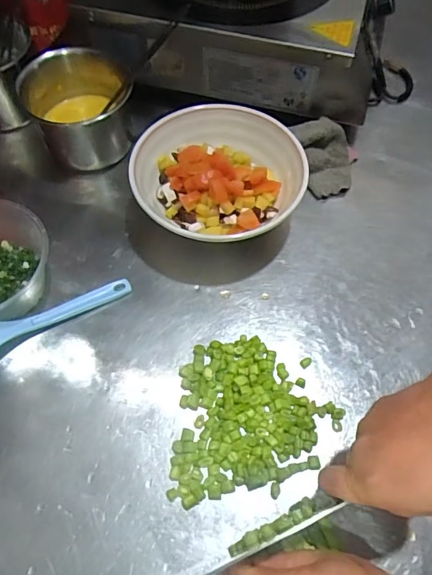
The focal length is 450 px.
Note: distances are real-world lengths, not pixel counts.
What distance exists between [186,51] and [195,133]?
11.9 cm

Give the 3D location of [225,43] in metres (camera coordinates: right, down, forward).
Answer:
(0.011, -0.302, 0.555)

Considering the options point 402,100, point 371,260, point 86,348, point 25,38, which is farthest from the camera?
point 402,100

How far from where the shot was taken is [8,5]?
63.0 centimetres

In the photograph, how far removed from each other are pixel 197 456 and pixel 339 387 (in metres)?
0.158

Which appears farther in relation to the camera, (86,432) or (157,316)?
(157,316)

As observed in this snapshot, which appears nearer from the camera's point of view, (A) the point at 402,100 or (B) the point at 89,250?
(B) the point at 89,250

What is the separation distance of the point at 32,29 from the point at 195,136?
1.095ft

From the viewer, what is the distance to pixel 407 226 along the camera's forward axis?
56.8 cm

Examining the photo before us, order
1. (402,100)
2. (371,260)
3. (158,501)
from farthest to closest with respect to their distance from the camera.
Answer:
(402,100)
(371,260)
(158,501)

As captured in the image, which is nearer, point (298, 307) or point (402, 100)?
point (298, 307)

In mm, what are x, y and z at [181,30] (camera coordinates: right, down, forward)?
(-43, -316, 552)

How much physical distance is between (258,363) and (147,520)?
17.7cm

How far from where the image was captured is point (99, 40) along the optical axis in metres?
0.595

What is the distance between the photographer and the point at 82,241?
1.816ft

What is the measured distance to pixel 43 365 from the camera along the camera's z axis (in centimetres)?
46.8

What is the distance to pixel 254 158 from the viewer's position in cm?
55.9

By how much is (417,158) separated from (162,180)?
364 mm

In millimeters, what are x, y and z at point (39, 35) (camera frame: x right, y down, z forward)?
(-265, -378, 674)

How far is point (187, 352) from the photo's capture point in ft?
1.567

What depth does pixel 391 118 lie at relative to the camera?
670 millimetres

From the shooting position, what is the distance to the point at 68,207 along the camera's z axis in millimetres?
587

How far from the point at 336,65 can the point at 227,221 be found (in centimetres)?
24.3
